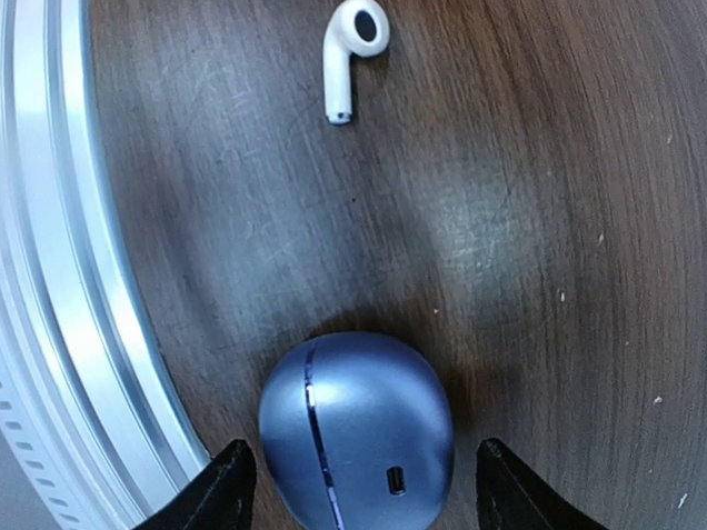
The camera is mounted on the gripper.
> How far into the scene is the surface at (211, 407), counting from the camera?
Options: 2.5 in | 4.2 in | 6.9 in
4.2 in
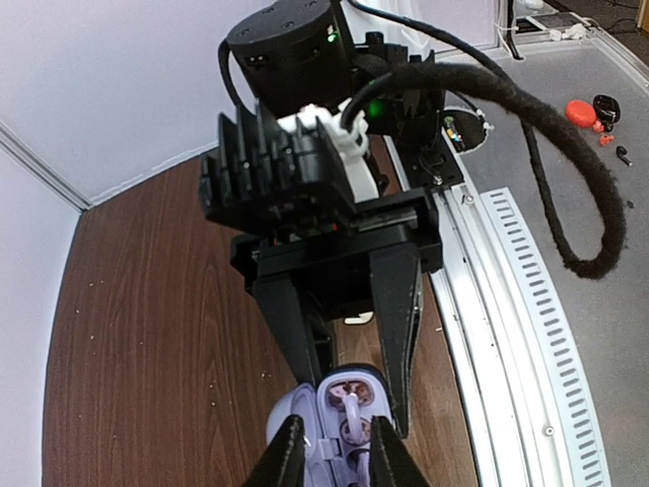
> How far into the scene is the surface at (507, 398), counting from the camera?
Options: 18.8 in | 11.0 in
11.0 in
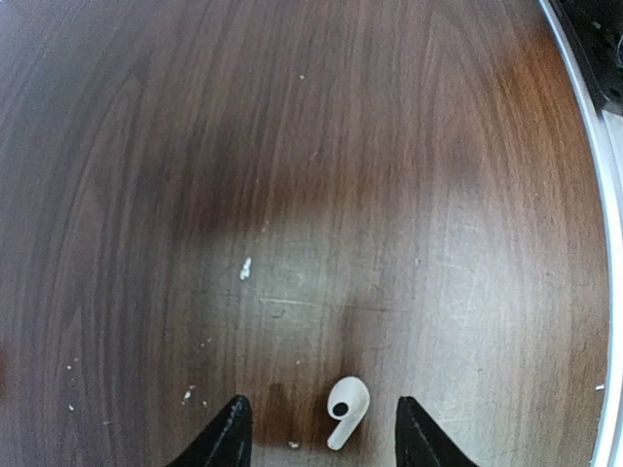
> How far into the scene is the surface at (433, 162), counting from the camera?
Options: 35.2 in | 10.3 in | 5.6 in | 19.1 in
5.6 in
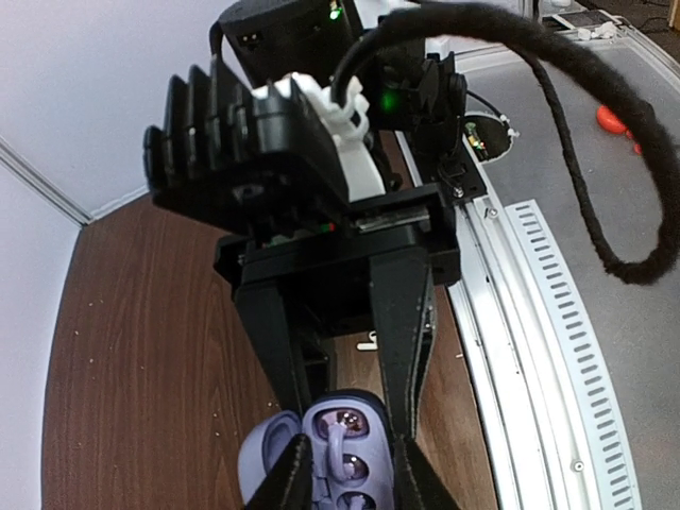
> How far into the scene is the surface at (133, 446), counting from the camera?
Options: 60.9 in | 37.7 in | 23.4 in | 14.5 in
14.5 in
